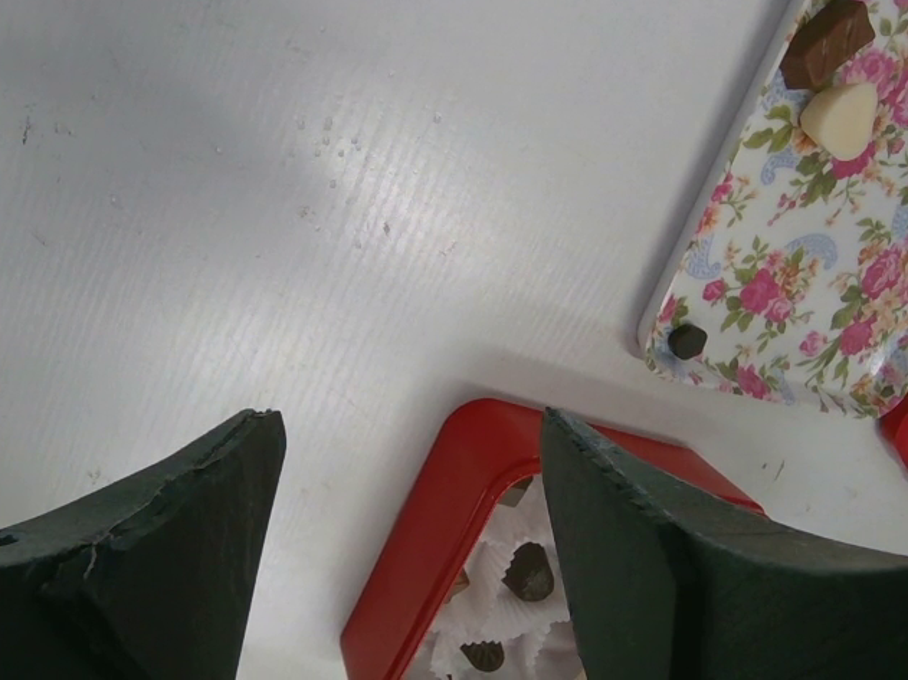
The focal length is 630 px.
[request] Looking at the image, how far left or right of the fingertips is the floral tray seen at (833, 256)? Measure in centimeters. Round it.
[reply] 23 cm right
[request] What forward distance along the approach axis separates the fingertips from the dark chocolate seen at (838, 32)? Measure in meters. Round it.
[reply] about 0.19 m
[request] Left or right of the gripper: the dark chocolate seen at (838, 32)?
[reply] right
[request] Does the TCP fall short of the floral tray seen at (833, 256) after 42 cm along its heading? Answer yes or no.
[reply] no
